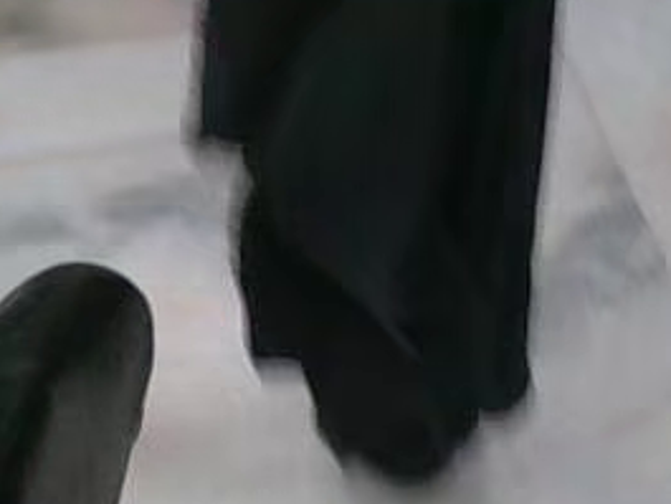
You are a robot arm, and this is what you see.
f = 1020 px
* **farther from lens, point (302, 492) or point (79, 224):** point (79, 224)
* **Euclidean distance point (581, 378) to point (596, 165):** 201 mm
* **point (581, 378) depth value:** 816 mm
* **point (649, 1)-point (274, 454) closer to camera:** point (274, 454)
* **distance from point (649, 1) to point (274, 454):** 559 mm
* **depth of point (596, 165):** 904 mm
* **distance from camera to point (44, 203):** 901 mm
